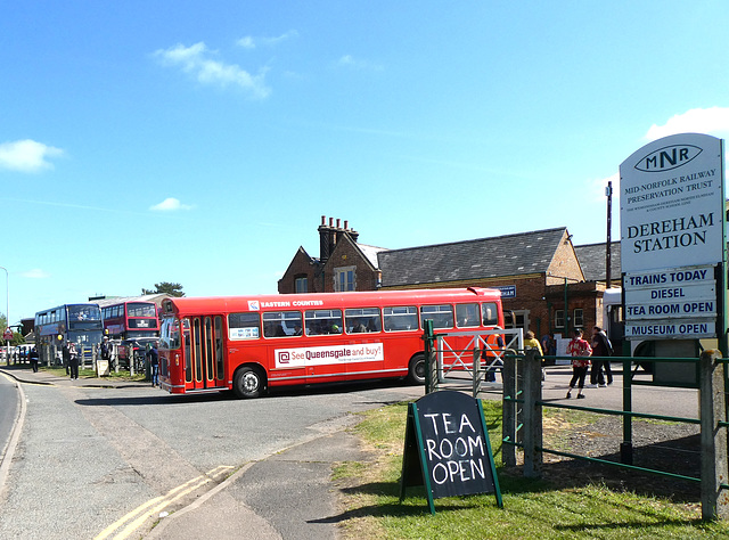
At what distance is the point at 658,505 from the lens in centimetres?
592

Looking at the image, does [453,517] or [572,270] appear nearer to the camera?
[453,517]

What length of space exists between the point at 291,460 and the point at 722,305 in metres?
5.68

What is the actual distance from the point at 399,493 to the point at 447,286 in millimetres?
32945

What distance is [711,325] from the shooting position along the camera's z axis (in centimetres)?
705

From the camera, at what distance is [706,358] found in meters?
5.43

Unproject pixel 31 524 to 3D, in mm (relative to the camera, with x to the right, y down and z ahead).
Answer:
(-3232, 2470, 6266)

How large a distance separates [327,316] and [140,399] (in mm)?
6166

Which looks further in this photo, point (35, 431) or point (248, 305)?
point (248, 305)

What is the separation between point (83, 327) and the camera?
38.8 metres

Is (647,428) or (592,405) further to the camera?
(592,405)

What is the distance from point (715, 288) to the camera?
6992mm

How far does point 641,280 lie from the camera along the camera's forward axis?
25.5 feet

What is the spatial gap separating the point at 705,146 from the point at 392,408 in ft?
28.8

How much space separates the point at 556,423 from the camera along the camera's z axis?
10484 mm

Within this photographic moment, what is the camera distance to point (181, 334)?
1805 cm

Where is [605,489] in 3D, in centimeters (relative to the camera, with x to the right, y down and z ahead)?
(241, 220, 647)

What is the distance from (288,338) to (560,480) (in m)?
13.0

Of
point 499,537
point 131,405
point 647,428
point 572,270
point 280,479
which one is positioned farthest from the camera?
point 572,270

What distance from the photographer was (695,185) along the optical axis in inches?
283

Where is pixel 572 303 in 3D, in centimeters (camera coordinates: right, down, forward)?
(1076, 174, 3344)

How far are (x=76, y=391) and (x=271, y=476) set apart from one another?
1825 cm

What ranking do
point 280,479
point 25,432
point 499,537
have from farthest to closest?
point 25,432, point 280,479, point 499,537
